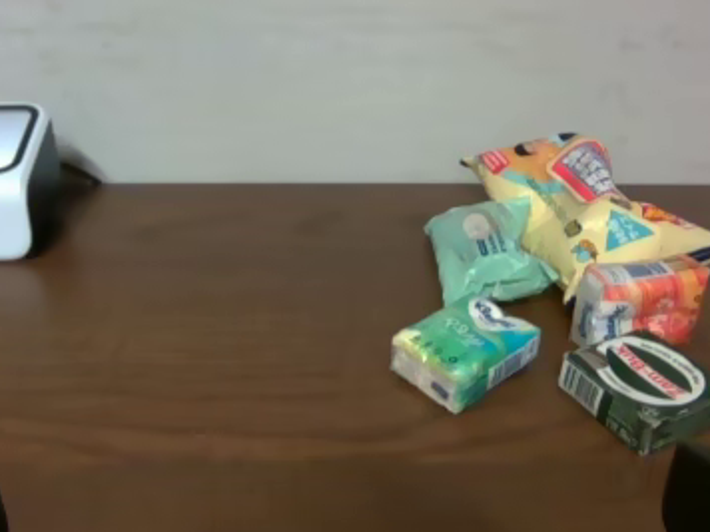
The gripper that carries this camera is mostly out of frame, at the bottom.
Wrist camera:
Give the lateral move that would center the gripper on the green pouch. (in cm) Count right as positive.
11.1
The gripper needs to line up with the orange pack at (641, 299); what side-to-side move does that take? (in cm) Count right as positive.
18.3
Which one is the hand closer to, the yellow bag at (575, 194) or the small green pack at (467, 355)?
small green pack
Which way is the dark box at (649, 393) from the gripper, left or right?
right
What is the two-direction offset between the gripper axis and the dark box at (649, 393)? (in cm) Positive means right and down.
16.7, 11.8
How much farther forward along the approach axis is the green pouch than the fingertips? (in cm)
34.3
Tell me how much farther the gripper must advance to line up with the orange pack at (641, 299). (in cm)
26.2
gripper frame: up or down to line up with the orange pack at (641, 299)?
down
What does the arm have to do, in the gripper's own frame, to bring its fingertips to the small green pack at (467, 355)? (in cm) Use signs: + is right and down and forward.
7.8, 10.9, 22.7
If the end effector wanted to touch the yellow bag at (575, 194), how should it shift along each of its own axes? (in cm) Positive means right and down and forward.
18.6, 6.9, 39.0
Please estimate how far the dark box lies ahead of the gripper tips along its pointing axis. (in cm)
20.4
